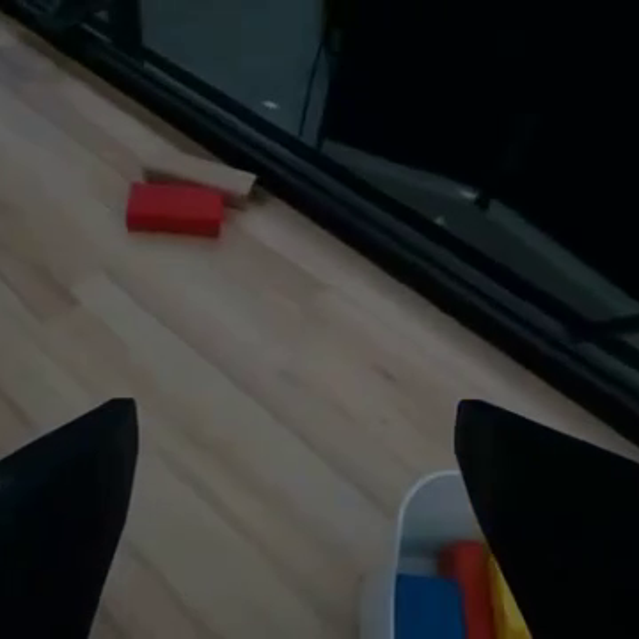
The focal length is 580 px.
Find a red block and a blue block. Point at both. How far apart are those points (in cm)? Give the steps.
Red block: at (167, 206), depth ≈ 37.2 cm
Blue block: at (428, 597), depth ≈ 22.6 cm
Difference across the image ≈ 21.9 cm
Depth difference = 37.2 - 22.6 = 14.6 cm
Distance = √(difference across the image² + depth difference²) = √(21.9² + 14.6²) = 26.3 cm
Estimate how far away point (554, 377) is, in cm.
33.2
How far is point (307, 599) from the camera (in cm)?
25.1
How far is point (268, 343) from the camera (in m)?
0.332
